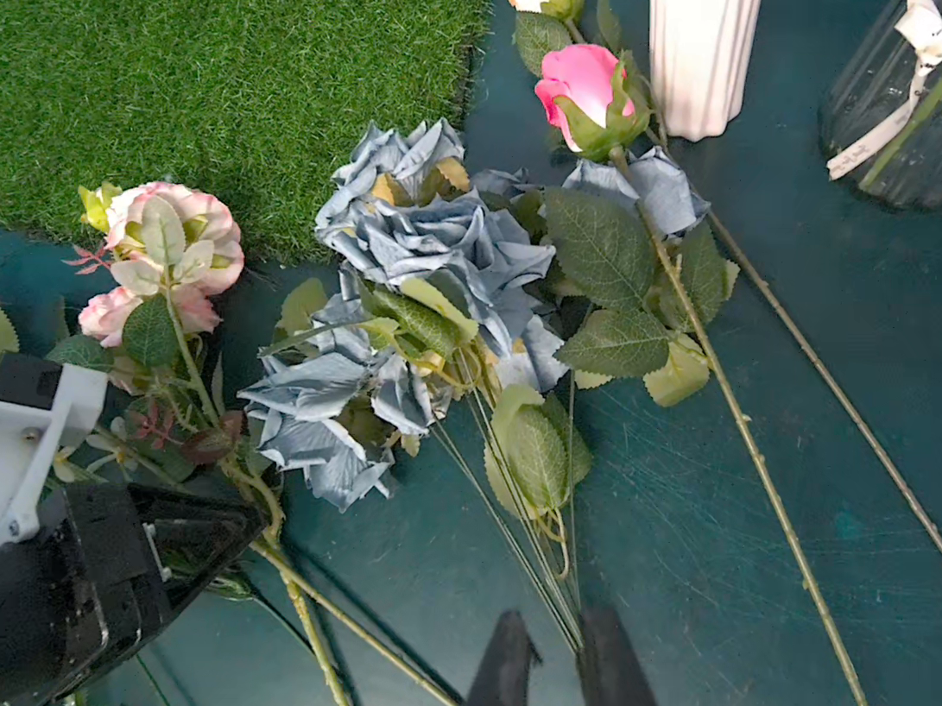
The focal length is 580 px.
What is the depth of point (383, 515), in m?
0.34
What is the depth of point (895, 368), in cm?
32.0
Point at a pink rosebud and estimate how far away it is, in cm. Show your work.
Position in the image: (581, 66)
Edge pixels: (535, 85), (610, 104)
Size in the image = sqrt((610 - 535)^2 + (104 - 85)^2) = 77 px
True size: about 4.3 cm
Depth = focal length * true size / size in the image = 580 * 4.3 / 77 = 32.4 cm
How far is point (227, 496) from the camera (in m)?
0.34
